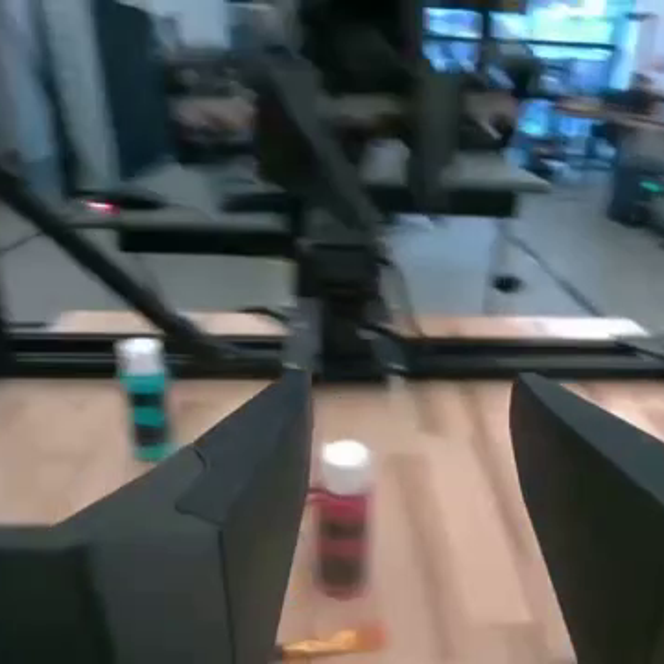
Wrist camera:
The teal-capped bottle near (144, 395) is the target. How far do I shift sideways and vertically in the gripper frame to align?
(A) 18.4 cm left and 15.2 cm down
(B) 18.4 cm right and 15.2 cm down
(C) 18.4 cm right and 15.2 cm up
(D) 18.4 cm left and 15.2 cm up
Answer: A
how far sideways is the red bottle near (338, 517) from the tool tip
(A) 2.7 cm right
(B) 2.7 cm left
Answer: B
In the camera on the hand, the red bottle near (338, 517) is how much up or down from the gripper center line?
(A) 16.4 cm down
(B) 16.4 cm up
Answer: A
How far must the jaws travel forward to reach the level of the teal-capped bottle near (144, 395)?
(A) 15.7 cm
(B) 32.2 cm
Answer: B
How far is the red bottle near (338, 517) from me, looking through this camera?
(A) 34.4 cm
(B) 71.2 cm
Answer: A
